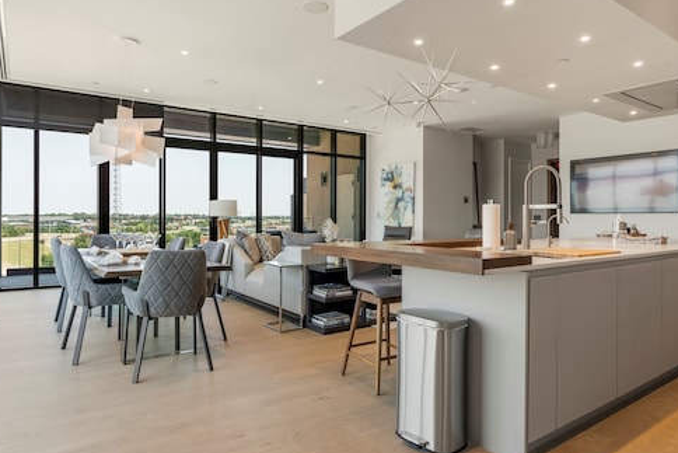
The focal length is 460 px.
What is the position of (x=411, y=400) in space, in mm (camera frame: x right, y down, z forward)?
(364, 878, 2321)

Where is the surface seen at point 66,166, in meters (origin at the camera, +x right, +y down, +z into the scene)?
(-4.23, -0.94, 7.07)

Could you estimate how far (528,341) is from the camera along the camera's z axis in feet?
6.92

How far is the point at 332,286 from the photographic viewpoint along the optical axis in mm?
4813

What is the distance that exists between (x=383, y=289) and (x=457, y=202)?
7.68 meters

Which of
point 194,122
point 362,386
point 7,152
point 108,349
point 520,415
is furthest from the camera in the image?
point 194,122

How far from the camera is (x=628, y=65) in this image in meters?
3.42

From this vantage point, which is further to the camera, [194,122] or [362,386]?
[194,122]

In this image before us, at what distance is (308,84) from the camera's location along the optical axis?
649 cm

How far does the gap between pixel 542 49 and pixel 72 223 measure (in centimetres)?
694

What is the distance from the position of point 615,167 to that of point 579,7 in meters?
5.90

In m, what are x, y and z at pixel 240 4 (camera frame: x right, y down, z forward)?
(-0.87, -1.94, 3.99)

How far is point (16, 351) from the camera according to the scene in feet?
12.6

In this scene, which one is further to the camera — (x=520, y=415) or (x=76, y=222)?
(x=76, y=222)

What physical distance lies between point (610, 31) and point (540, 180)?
29.1 feet

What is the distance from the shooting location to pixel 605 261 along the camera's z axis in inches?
100

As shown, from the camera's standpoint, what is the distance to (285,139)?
31.0 feet

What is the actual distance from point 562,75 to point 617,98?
3.27 ft

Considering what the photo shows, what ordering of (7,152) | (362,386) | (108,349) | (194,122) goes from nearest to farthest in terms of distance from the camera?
(362,386), (108,349), (7,152), (194,122)

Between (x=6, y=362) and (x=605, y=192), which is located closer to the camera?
(x=6, y=362)

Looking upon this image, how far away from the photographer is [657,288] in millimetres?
3012

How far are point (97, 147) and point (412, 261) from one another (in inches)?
164

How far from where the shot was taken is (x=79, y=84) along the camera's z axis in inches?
261
